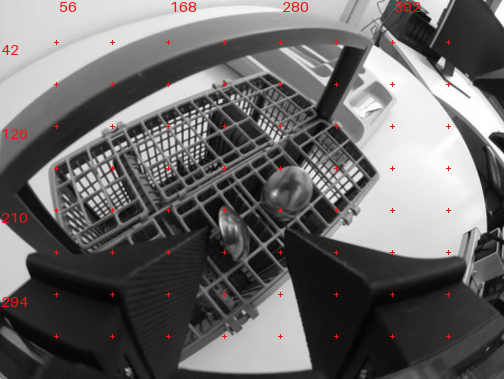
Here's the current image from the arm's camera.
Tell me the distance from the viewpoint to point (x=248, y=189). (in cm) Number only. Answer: 15.6
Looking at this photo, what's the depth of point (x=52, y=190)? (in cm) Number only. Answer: 11.8
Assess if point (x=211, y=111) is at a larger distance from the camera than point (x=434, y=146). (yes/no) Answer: no
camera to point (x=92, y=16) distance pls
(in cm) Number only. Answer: 35.4
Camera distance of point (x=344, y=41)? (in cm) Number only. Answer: 9.3
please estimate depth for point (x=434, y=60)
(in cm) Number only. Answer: 94.9
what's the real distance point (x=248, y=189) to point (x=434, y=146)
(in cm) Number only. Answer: 55.6
